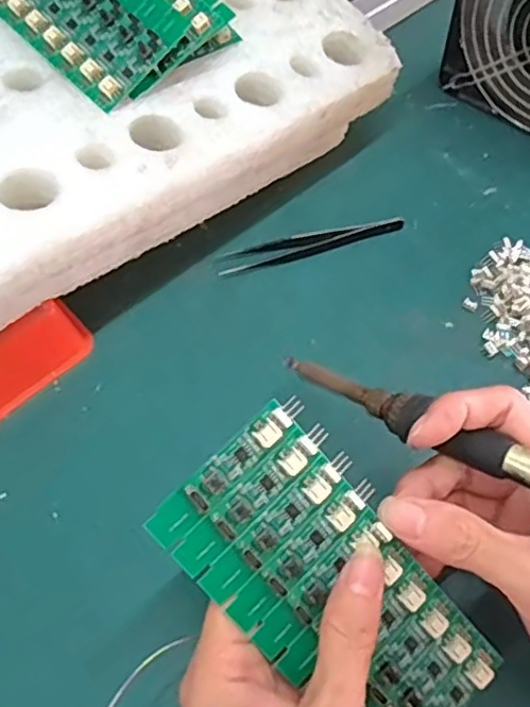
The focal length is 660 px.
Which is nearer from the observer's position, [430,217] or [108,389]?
[108,389]

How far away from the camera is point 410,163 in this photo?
432 millimetres

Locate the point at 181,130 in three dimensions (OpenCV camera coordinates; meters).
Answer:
(-0.043, -0.114, 0.335)

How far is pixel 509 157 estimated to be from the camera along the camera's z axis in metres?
0.434

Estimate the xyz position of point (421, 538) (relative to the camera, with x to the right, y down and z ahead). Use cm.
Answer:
(5.7, 6.8, 24.2)

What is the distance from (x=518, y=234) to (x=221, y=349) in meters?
0.198

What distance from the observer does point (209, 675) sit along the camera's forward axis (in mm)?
230

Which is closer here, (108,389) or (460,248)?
(108,389)

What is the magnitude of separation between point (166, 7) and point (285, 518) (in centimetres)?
25.6

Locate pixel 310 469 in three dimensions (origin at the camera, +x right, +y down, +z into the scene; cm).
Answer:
(1.7, 4.3, 24.7)

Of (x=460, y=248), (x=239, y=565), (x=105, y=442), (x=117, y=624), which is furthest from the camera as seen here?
(x=460, y=248)

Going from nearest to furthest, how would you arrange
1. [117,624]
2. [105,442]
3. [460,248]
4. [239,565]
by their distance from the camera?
[239,565] < [117,624] < [105,442] < [460,248]

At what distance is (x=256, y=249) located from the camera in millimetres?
396

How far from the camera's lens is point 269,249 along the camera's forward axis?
0.394 m

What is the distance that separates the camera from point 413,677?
9.93 inches

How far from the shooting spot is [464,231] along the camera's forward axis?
15.94 inches

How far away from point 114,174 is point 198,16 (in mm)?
95

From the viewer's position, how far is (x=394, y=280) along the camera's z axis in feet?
1.292

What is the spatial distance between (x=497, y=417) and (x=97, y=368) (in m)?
0.213

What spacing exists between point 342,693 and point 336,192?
29.9 cm

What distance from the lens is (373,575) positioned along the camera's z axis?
0.787ft

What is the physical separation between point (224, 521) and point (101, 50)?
0.241 m

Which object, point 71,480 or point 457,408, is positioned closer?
point 457,408
